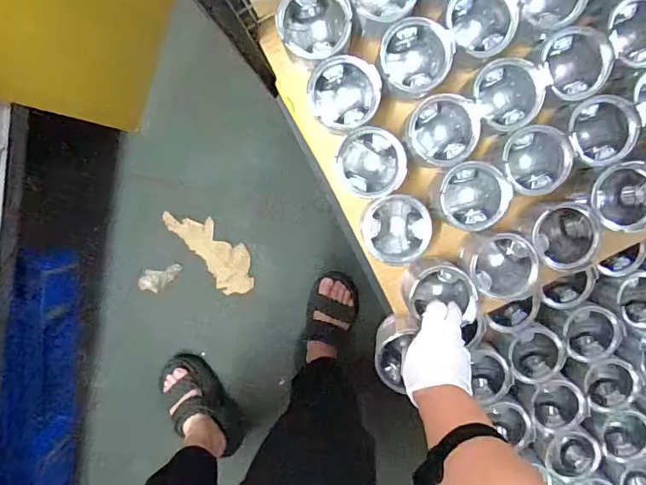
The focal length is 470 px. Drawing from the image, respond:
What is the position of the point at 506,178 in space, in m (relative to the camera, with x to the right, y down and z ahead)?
(0.221, -0.077, 0.556)

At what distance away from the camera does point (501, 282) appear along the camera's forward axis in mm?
614

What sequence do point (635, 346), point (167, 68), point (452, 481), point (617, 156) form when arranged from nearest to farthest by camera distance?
point (452, 481), point (617, 156), point (635, 346), point (167, 68)

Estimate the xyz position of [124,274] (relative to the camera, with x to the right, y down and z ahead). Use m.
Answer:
(-0.471, 0.076, 1.169)

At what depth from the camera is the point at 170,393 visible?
1.119m

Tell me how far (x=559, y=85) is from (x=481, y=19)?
0.439 feet

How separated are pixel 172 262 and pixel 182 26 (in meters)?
0.531

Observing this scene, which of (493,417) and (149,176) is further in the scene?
(149,176)

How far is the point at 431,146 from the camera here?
60.9 cm

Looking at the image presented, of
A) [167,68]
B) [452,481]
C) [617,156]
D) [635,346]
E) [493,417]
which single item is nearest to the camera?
[452,481]

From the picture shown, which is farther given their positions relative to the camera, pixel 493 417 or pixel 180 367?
pixel 180 367

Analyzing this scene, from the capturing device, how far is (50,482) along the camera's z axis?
3.626ft

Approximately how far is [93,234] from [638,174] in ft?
3.531

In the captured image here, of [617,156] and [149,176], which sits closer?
[617,156]

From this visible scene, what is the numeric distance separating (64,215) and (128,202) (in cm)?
13.3

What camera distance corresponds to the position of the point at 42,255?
103.8 centimetres

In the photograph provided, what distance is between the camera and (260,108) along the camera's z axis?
1.091 m

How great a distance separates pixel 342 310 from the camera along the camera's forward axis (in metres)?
1.114

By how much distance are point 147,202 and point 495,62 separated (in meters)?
0.854

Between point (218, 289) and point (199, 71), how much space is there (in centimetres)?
50.5

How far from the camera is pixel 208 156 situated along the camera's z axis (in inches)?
44.43

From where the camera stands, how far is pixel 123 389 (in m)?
1.182

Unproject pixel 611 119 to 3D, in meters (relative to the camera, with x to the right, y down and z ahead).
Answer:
(0.364, -0.155, 0.573)
